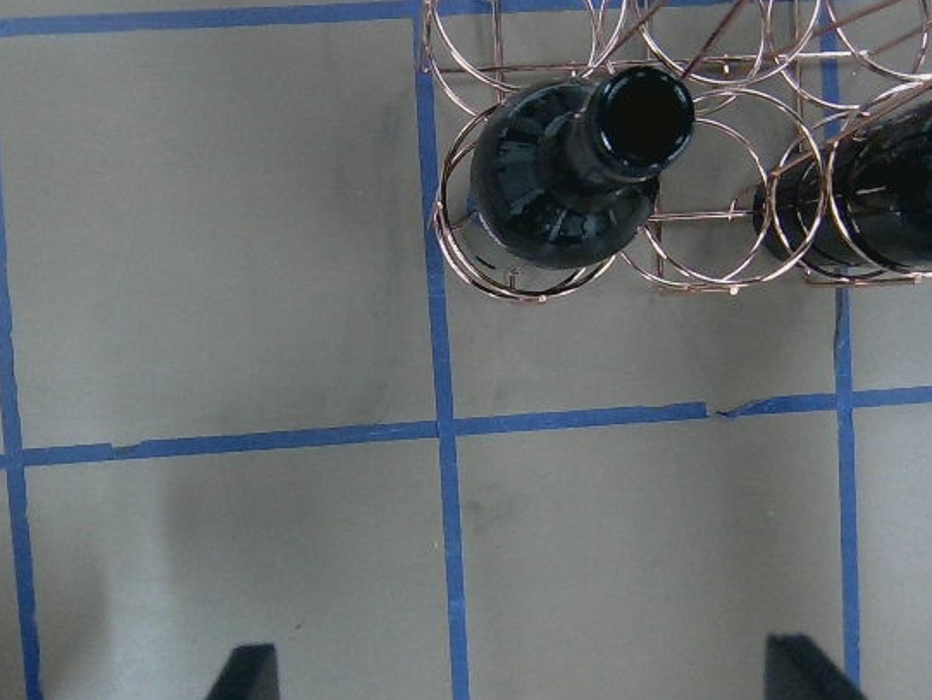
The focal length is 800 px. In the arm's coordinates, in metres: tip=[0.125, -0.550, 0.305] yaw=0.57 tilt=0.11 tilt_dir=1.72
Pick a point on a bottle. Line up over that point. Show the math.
Bottle: pixel (919, 180)
Spot straight below the gripper: (455, 468)
Offset right in the image ~ 0.173 m
Offset up in the image ~ 0.127 m
Image right, in the arm's axes = (cos(yaw), sin(yaw)) = (cos(0.57), sin(0.57)) = (0.842, 0.540)
Image up, in the arm's axes = (-sin(yaw), cos(yaw)) = (-0.540, 0.842)
Move = offset right * image right + offset up * image up = 0.173 * (0.842, 0.540) + 0.127 * (-0.540, 0.842) = (0.077, 0.200) m
New position = tip + move = (0.125, -0.550) + (0.077, 0.200) = (0.202, -0.350) m
Distance to move = sqrt(0.077**2 + 0.200**2) = 0.214 m
Lined up before moving (within 0.02 m)? 0.214 >= 0.02, so no
